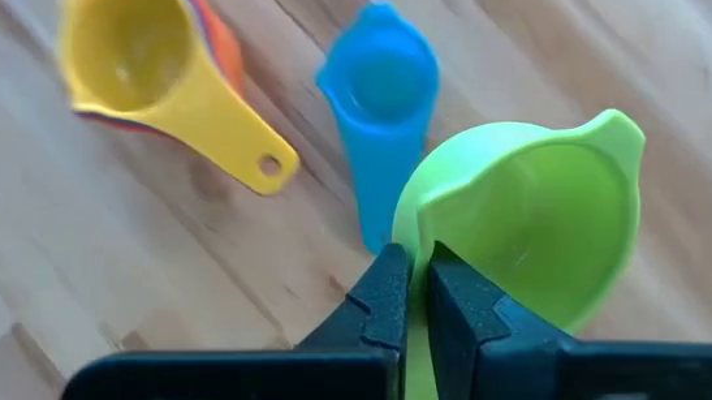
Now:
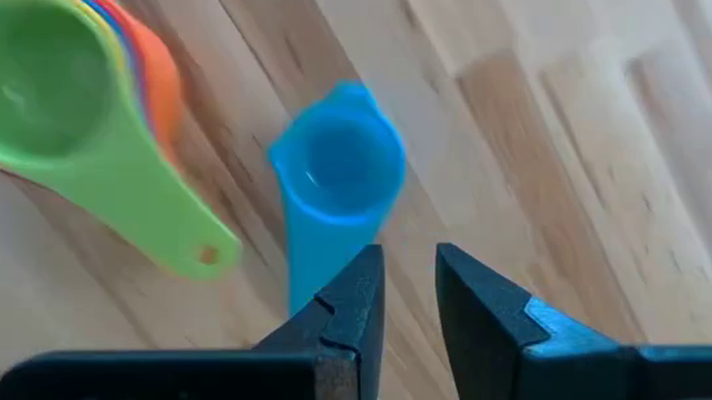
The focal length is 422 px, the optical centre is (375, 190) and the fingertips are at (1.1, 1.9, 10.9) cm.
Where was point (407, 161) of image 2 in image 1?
[440, 68]
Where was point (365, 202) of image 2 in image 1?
[407, 110]
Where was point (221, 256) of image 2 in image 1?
[282, 166]
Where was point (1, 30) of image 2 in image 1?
[106, 16]
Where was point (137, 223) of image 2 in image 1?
[213, 144]
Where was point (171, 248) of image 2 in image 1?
[241, 162]
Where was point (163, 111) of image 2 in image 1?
[228, 63]
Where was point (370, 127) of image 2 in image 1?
[401, 41]
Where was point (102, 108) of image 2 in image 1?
[182, 61]
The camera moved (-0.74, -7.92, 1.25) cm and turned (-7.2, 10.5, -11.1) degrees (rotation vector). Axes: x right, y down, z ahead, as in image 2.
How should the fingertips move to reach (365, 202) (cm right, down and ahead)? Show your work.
In image 1: (407, 110)
Lens distortion: small
With the camera's turn undone = (407, 110) rotated by (7.2, -10.5, 11.1) degrees = (350, 54)
Shift in y = 54 - 202 = -148 px
Pixels from centre = 54 - 190 = -136 px
Depth = (focal length * move down - pixels from centre * move ahead) / shift = (422 * (-7.92) - (-136) * 1.25) / (-148) = (-3342.24 - (-170)) / (-148) = -3172.24 / (-148) = 21.4 cm
Right of the camera = (x - centre x) * depth / focal length = (365 - 375) * 21.4 / 422 = -0.5 cm
Down from the camera = (y - centre y) * depth / focal length = (202 - 190) * 21.4 / 422 = 0.6 cm
From the fingertips = (right, down, depth) - fingertips = (-0.5, 0.6, 21.4) - (1.1, 1.9, 10.9) = (-1.6, -1.3, 10.5) cm
If I closed now, would that point be between the fingertips? no
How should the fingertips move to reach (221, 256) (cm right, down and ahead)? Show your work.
In image 1: (282, 166)
Lens distortion: small
With the camera's turn undone = (282, 166) rotated by (7.2, -10.5, 11.1) degrees = (207, 82)
Shift in y = 82 - 256 = -174 px
Pixels from centre = 82 - 190 = -108 px
Depth = (focal length * move down - pixels from centre * move ahead) / shift = (422 * (-7.92) - (-108) * 1.25) / (-174) = (-3342.24 - (-135)) / (-174) = -3207.24 / (-174) = 18.4 cm
Right of the camera = (x - centre x) * depth / focal length = (221 - 375) * 18.4 / 422 = -6.7 cm
Down from the camera = (y - centre y) * depth / focal length = (256 - 190) * 18.4 / 422 = 2.9 cm
From the fingertips = (right, down, depth) - fingertips = (-6.7, 2.9, 18.4) - (1.1, 1.9, 10.9) = (-7.8, 1.0, 7.5) cm
If I closed now, would that point be between the fingertips? no
